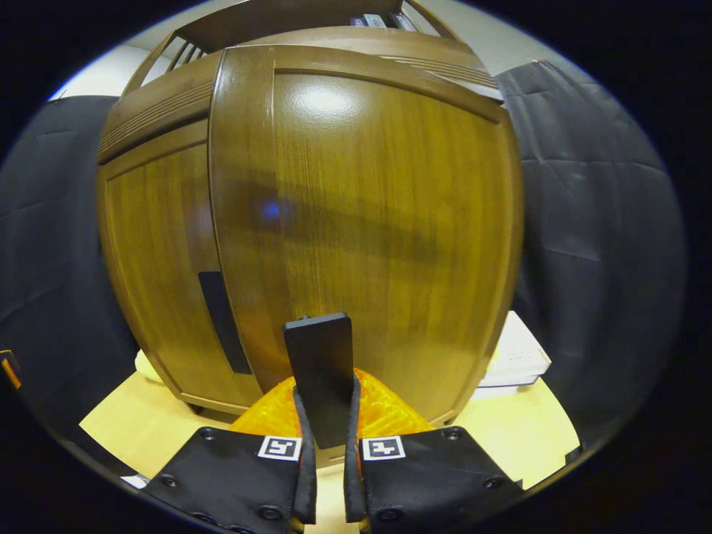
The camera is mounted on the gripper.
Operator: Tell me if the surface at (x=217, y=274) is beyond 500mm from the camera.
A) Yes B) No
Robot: B
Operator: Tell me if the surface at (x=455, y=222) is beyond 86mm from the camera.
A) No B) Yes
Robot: B
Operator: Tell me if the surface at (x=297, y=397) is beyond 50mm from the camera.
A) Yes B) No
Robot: A
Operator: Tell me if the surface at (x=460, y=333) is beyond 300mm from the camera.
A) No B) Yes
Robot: A
